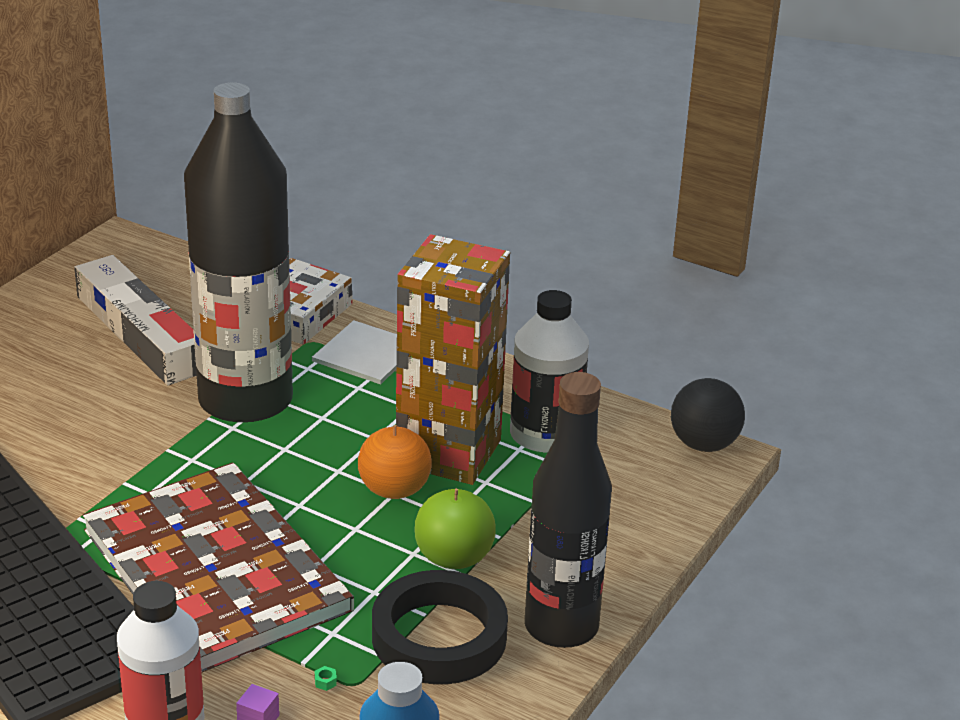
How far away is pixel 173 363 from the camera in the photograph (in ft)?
5.578

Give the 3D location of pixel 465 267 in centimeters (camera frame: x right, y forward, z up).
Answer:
(-1.2, 151.5, 7.7)

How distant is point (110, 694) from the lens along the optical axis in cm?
136.2

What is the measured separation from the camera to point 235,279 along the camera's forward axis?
1576 millimetres

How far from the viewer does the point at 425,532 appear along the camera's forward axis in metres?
1.470

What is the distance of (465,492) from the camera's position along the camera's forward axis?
1489mm

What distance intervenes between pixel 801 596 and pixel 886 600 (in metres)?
0.131

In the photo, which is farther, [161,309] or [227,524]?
[161,309]

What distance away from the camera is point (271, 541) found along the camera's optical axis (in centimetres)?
149.5

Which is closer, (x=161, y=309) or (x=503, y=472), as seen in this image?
(x=503, y=472)

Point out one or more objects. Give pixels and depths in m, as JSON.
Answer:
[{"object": "box", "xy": [138, 318], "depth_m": 1.737}]

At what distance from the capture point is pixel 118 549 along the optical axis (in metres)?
1.480

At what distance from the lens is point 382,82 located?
168.75 inches

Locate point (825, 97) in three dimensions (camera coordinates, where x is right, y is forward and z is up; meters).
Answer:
(0.817, 4.300, 0.620)

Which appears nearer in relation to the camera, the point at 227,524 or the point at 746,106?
the point at 227,524

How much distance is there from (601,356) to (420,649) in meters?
1.989

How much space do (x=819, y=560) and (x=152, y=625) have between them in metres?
1.774

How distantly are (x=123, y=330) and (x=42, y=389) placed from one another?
0.104 m
